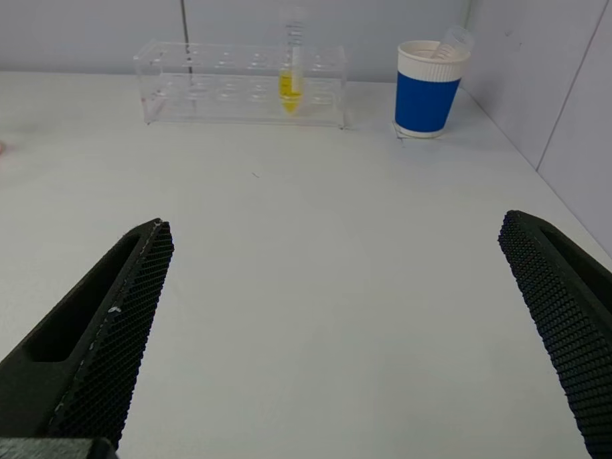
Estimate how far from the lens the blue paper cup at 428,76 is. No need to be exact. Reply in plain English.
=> In this image, the depth of the blue paper cup at 428,76 is roughly 45 centimeters.
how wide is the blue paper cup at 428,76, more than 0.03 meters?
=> yes
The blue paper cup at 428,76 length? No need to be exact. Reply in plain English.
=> The longest measurement of the blue paper cup at 428,76 is around 11 centimeters.
